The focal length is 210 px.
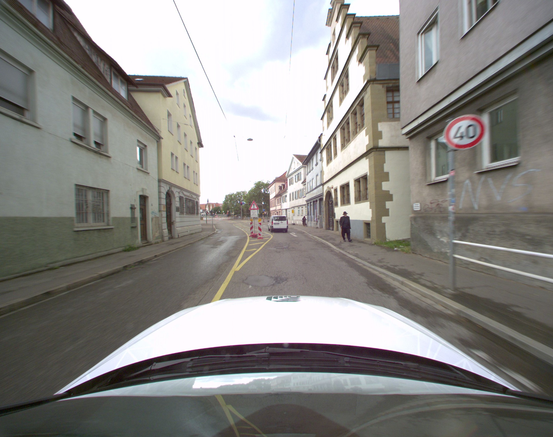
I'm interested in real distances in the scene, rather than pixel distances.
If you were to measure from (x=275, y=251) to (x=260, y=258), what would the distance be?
71.7 inches

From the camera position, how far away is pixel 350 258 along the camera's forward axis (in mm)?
7894

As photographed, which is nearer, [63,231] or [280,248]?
[63,231]

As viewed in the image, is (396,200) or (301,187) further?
(301,187)

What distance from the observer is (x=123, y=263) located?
749 centimetres

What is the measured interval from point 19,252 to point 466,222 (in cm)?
1189

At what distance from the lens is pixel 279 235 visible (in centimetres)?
1889

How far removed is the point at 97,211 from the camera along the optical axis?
8868 mm

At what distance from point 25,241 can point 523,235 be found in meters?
12.1

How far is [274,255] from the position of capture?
8.63 metres

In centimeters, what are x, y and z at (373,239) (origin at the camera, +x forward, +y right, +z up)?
(1045, 470, -108)

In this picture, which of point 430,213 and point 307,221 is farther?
point 307,221

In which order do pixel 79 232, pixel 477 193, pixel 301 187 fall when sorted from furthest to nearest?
pixel 301 187
pixel 79 232
pixel 477 193

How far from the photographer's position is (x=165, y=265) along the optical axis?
7.33 metres

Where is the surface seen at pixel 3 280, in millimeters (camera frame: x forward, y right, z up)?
(5295, -7076, -1587)

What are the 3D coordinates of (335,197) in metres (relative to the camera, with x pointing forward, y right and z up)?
(17.24, 4.60, 1.64)

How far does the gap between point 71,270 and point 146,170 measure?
26.0 ft

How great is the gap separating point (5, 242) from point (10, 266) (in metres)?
0.64

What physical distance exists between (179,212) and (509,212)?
2021cm

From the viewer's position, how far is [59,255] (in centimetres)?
690

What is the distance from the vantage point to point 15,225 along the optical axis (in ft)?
18.5

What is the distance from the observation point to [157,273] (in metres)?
6.30

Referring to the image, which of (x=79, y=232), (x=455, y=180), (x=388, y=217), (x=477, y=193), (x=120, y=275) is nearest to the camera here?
(x=477, y=193)
